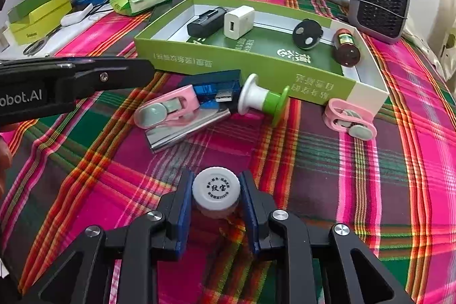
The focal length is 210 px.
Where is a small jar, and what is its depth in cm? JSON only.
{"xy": [216, 195], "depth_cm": 10.6}
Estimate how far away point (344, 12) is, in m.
0.351
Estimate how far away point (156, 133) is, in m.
0.147
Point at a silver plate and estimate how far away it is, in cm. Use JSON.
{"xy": [186, 128], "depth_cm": 15.0}
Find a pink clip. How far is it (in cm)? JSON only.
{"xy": [166, 109], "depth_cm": 14.6}
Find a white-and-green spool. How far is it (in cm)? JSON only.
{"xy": [263, 99], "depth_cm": 14.5}
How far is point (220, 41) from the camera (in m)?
0.231
